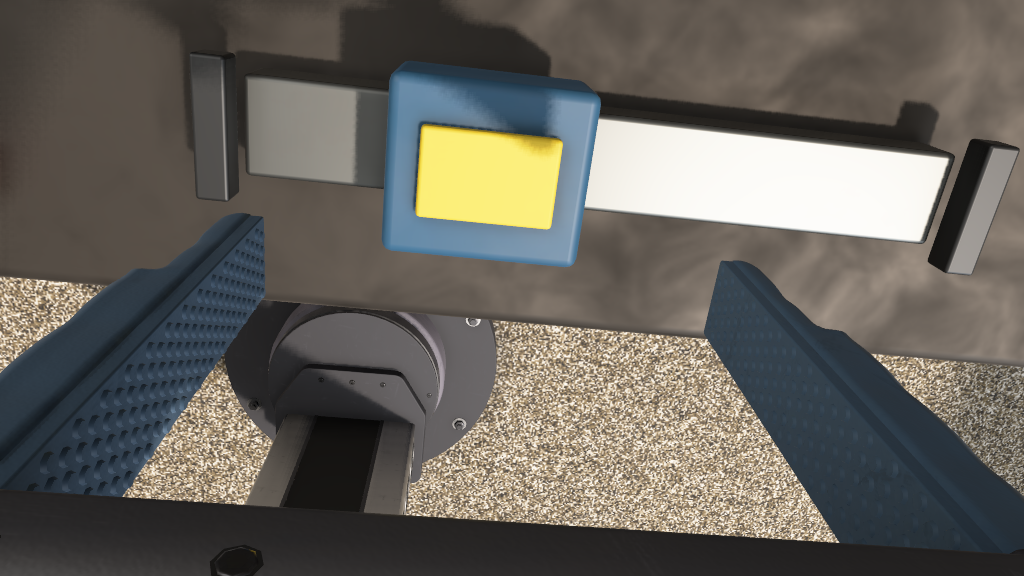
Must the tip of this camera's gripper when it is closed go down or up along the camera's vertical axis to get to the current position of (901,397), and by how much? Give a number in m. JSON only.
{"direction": "down", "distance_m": 0.024}

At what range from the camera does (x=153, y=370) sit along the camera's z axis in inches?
5.16

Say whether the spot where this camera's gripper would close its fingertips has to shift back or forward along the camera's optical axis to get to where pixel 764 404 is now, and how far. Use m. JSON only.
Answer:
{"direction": "back", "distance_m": 0.037}

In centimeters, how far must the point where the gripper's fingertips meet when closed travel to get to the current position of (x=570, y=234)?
12.3

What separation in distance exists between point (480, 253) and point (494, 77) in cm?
7.7

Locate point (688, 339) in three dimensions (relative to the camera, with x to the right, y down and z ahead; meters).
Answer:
(0.329, 0.096, 1.344)

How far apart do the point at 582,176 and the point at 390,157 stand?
0.274ft

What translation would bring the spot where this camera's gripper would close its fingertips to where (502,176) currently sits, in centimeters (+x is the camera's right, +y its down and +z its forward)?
(0.1, -4.4, 10.0)

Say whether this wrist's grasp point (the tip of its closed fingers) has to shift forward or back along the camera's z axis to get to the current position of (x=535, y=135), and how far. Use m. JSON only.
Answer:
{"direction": "forward", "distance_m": 0.100}

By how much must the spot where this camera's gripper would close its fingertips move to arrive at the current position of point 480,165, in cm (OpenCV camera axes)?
(-0.8, -4.9, 9.8)

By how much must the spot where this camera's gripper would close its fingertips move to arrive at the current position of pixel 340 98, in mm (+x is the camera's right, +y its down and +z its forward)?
(-77, -88, 139)

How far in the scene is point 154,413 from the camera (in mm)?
134

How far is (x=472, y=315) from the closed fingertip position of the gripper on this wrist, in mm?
224

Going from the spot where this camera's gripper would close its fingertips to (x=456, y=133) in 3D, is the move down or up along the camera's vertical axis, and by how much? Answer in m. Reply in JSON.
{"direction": "up", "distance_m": 0.061}

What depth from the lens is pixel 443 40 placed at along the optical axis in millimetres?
369

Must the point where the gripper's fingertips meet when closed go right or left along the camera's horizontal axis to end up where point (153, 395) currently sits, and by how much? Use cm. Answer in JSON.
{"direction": "left", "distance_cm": 6.0}

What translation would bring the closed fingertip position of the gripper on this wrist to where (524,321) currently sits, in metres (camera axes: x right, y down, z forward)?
(0.013, 0.023, 0.227)

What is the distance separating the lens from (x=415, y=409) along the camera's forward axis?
119.7cm

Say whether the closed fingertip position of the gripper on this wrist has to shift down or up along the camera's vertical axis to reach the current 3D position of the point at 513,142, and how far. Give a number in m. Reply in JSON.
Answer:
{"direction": "up", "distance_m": 0.058}

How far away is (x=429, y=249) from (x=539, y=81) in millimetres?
89
